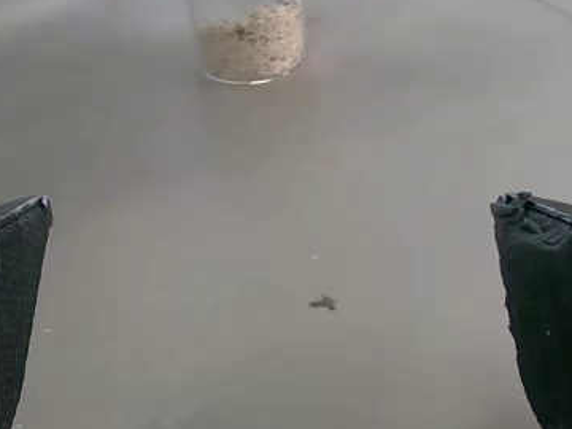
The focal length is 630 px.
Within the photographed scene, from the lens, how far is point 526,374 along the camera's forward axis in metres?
0.094

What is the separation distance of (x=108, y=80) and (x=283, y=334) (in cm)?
19.2

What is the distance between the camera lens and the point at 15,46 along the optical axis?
361mm

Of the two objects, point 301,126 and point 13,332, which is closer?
point 13,332

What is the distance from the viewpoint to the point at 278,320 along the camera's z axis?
0.200 meters

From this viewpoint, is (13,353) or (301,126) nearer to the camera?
(13,353)

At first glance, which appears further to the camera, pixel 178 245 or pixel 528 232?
pixel 178 245

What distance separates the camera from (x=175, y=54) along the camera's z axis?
1.104ft

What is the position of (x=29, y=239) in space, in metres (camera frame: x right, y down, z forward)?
(-0.037, 0.004, 0.088)

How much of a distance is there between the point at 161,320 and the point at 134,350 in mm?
13

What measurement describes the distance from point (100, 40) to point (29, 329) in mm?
302

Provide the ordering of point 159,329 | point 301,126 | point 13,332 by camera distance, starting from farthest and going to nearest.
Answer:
point 301,126, point 159,329, point 13,332

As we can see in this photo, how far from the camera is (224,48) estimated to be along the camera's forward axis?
0.301m

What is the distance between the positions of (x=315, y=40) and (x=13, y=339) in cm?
28.0

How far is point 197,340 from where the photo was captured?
0.647 ft

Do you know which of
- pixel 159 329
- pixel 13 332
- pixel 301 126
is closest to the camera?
pixel 13 332

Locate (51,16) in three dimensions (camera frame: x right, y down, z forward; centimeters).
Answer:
(-15.2, -12.9, 38.6)

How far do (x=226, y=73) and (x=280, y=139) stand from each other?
5.8cm

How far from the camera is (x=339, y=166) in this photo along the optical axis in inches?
10.07

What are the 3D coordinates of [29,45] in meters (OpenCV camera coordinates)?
(-0.156, -0.103, 0.361)

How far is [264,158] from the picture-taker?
26.4 centimetres

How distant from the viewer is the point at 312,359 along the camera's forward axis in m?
0.188

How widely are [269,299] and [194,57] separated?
0.174 meters
